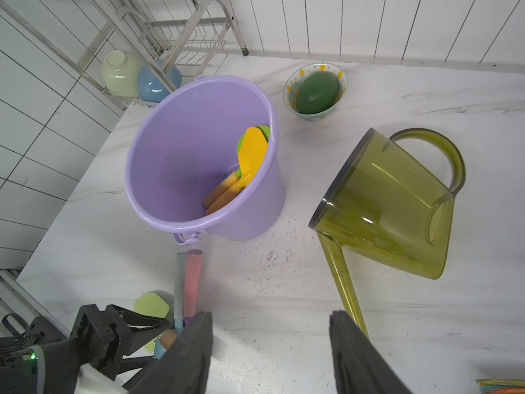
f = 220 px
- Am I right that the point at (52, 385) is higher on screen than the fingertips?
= no
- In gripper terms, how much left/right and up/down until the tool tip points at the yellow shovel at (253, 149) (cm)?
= 2.8 to the left / 0.3 up
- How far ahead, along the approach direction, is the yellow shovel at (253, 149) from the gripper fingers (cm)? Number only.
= 24.8
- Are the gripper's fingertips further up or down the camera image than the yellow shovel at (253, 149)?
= down
